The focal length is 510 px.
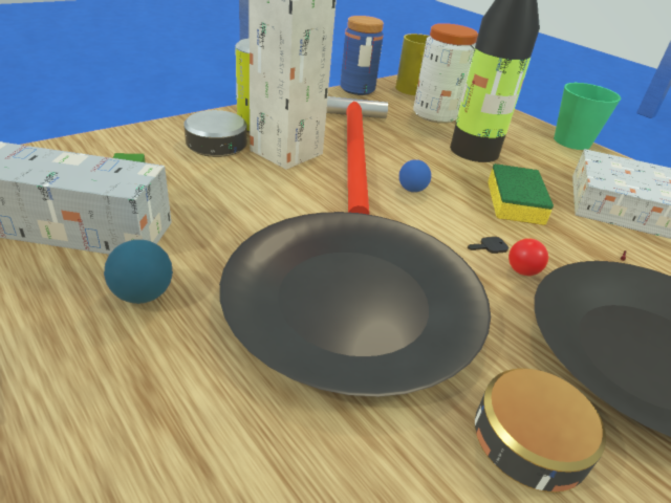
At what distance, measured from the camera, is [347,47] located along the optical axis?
0.889 metres

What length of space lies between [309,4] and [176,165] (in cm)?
26.0

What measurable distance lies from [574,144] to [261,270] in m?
0.596

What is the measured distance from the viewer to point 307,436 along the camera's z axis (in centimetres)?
36.8

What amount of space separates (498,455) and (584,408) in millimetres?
74

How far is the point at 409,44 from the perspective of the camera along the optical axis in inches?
35.95

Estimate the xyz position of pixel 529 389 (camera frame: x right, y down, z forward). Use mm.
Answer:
(144, 102, 377)

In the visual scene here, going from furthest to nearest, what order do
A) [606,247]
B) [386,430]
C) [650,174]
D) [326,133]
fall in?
[326,133]
[650,174]
[606,247]
[386,430]

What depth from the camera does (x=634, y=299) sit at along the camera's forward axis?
519 mm

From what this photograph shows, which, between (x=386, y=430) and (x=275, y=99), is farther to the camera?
(x=275, y=99)

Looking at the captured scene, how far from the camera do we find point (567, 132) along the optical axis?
32.18 inches

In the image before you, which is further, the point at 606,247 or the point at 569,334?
the point at 606,247

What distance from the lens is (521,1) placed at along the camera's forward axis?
63.6 cm

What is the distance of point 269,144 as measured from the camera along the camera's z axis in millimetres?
681

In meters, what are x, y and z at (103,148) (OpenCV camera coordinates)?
(-0.311, -0.138, 0.681)

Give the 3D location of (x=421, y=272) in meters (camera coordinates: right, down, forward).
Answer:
(0.089, 0.022, 0.520)

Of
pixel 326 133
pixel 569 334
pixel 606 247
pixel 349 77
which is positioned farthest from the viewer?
pixel 349 77

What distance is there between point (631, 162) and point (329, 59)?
0.434m

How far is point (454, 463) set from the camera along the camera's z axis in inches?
14.24

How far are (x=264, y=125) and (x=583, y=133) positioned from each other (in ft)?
1.658

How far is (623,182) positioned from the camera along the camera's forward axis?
2.117ft

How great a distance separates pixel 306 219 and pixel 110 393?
26.4 centimetres
